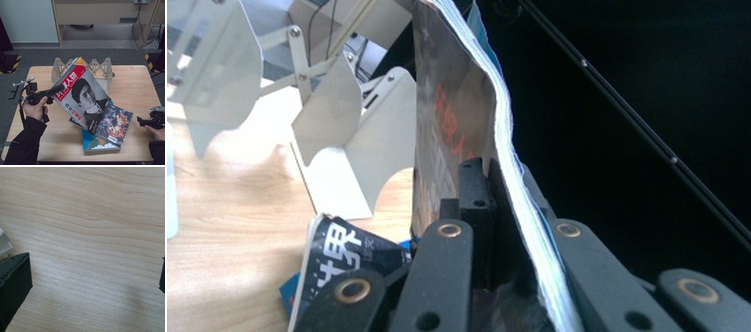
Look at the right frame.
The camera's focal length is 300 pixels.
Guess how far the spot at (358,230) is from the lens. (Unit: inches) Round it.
Around 13 in.

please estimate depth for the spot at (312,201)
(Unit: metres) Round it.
That's 0.38 m.

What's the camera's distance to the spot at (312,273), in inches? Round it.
It's about 10 in away.

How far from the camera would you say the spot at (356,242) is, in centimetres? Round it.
Maybe 32 cm.

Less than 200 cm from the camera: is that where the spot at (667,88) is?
yes

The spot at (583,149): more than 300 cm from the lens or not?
no

